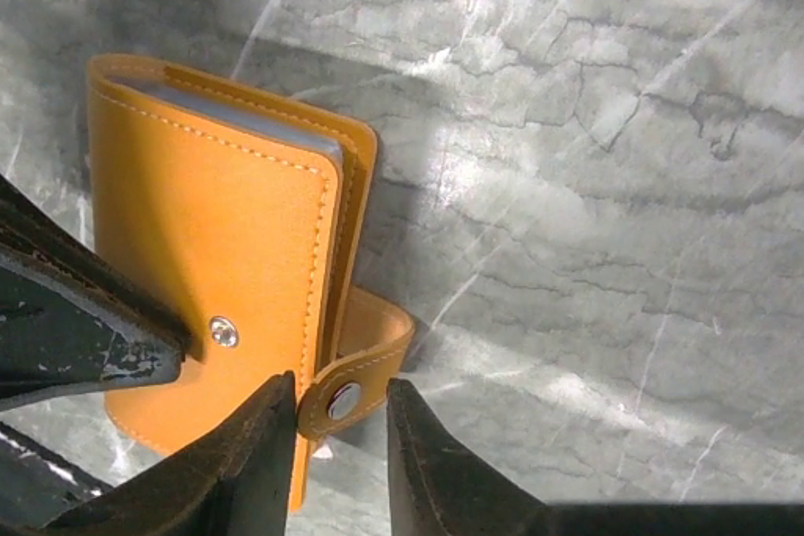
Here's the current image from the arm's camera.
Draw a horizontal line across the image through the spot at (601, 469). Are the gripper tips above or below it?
above
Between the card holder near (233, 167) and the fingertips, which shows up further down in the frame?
the fingertips
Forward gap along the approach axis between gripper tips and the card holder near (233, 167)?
3.1 centimetres
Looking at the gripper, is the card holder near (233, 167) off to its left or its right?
left
